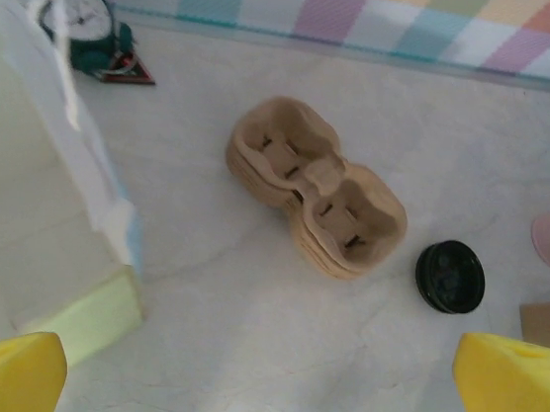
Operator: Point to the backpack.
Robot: I can't tell, because I don't see any backpack.
Operator: between the spot at pixel (501, 134) and the spot at pixel (242, 6) which is further from camera
Tell me briefly.
Robot: The farther one is the spot at pixel (501, 134).
Operator: How far do you reckon the spot at pixel (417, 91) is from the spot at pixel (394, 98)? Tell me briefly.
Robot: 2.0 inches
Operator: Where in the image can you see the bag?
Robot: (35, 256)
